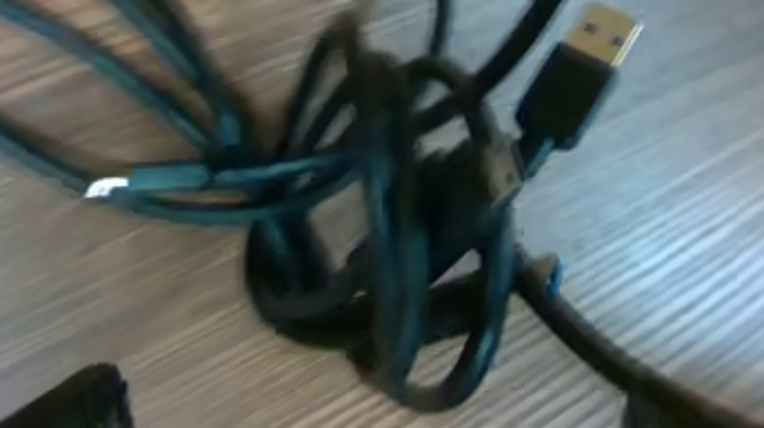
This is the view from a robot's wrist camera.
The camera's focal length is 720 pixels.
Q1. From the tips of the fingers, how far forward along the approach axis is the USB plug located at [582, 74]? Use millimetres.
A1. ~71 mm

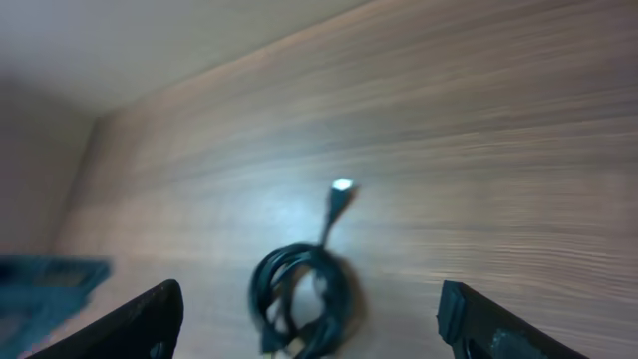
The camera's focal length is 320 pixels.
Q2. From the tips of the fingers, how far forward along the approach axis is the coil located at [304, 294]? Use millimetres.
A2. ~213 mm

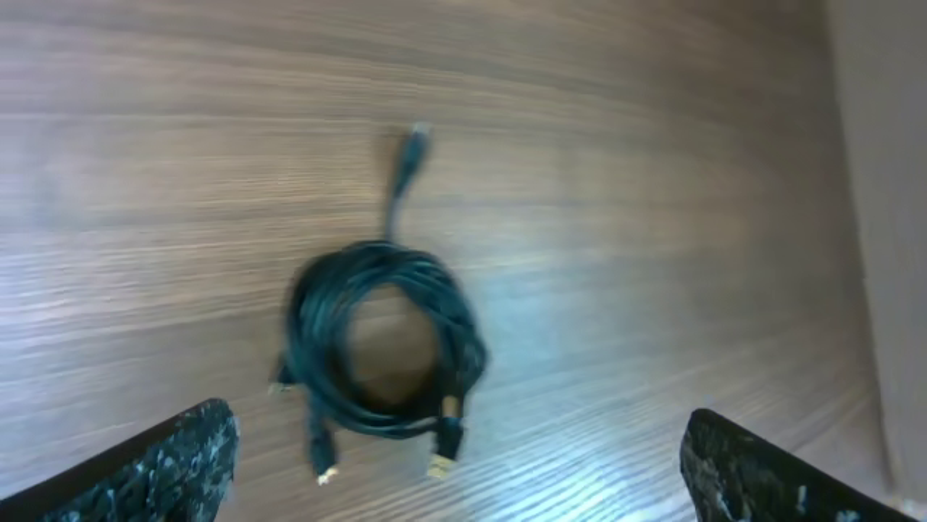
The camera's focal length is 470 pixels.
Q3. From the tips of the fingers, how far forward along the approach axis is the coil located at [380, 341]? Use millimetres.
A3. ~175 mm

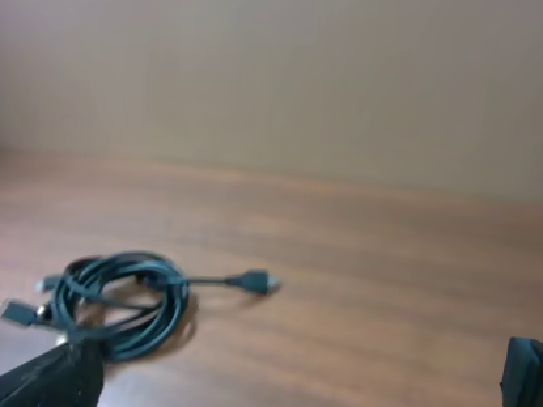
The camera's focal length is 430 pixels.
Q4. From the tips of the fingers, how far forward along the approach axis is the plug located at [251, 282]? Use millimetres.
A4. ~272 mm

